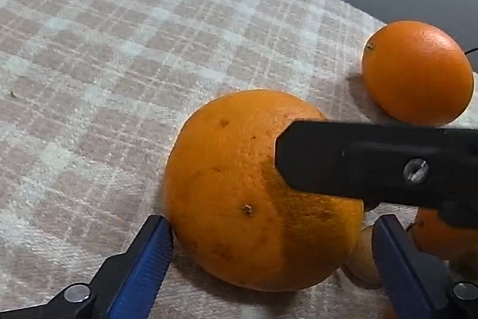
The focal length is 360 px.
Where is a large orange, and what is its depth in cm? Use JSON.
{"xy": [256, 233], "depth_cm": 9.8}
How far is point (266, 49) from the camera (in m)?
0.222
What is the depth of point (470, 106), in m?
0.286
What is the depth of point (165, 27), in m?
0.200
